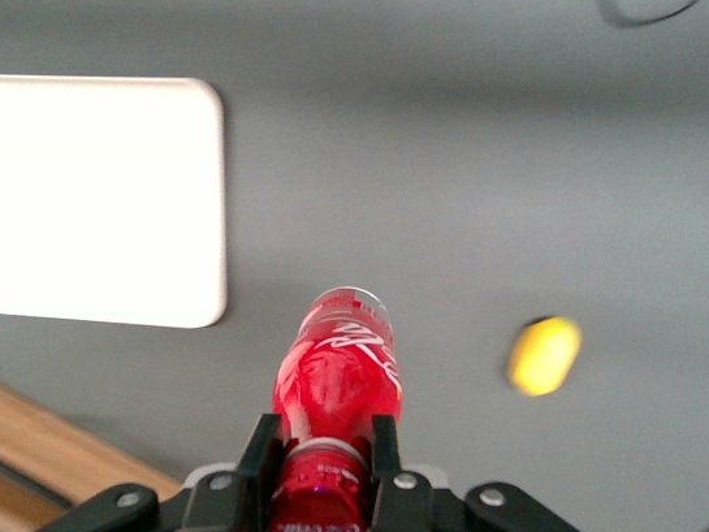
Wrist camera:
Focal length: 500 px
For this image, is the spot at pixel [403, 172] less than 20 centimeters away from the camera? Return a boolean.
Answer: False
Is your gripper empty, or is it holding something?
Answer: Holding something
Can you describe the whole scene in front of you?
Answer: My dark gripper jaws are closed around a red bottle at the bottom of the view, above a plain grey surface. A pale, round-cornered flat object lies at the upper left and a small yellow object sits on the right. Part of something wood-coloured shows in the lower left corner, and a dark curved line is at the top right.
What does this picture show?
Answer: A black gripper holds a red bottle with white lettering over a grey surface, with a pale tray-like object and a small yellow object nearby.
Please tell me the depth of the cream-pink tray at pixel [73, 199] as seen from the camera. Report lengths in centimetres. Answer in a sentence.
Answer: The cream-pink tray at pixel [73, 199] is at a depth of 53.7 centimeters.
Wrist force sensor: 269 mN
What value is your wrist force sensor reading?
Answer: My wrist force sensor reads 269 mN.
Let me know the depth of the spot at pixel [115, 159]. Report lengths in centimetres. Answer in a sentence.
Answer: The z-distance from the camera to the spot at pixel [115, 159] is 52.4 centimeters.
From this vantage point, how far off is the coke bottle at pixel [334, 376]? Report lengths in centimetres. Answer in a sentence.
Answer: By my estimate, the coke bottle at pixel [334, 376] is 16.4 centimeters from the camera.
